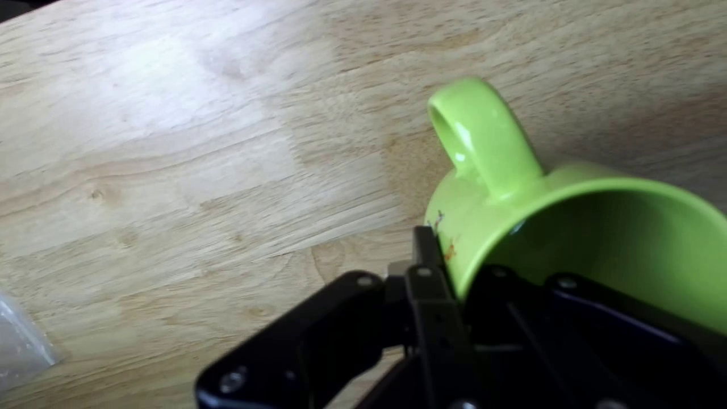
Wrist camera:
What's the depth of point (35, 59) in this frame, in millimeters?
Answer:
255 mm
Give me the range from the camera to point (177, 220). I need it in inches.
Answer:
11.3 in
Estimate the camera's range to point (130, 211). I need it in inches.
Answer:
11.3 in
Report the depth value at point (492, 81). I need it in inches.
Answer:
9.7 in
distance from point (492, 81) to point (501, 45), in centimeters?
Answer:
2.0 cm
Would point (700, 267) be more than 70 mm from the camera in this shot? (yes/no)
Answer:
yes
